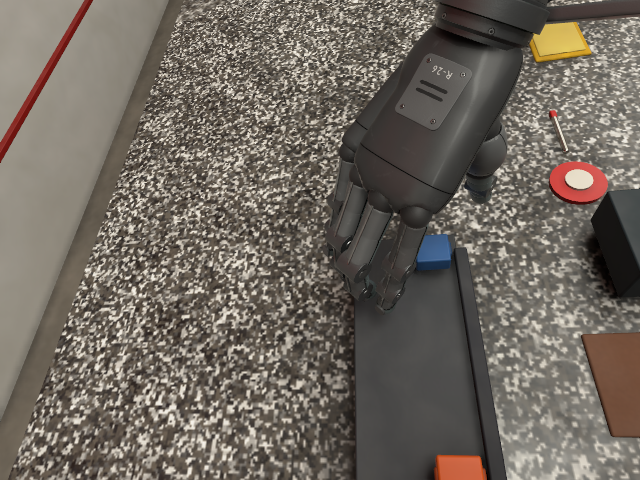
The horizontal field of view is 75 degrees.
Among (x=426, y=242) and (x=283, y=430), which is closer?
(x=426, y=242)

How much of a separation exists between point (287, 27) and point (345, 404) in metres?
0.661

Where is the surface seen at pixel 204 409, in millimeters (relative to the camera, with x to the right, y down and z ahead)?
(-119, 174, 429)

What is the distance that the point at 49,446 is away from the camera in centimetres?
44.1

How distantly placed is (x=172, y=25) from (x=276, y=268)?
108.41 inches

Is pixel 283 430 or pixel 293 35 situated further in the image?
pixel 293 35

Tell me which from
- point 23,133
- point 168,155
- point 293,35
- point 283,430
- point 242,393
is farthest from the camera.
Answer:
point 23,133

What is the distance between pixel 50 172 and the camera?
5.808 feet

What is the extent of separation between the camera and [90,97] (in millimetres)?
2043

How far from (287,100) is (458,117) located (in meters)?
0.456

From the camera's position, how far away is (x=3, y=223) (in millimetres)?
1541

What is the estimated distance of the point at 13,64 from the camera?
1.635 metres

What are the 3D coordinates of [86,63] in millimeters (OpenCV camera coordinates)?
(-1137, -859, 2034)

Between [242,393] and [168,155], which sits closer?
[242,393]

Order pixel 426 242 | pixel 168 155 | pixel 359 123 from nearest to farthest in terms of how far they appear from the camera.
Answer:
pixel 359 123 < pixel 426 242 < pixel 168 155

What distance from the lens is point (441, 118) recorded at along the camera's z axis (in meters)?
0.249

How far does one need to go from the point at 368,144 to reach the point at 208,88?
530mm

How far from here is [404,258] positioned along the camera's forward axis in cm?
29.1

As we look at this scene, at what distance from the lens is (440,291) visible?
381mm

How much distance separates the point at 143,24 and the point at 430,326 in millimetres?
2837

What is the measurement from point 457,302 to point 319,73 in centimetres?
46.2

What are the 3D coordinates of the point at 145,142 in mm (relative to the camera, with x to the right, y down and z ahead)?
(-281, -157, 673)

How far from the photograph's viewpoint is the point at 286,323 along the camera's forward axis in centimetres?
46.0
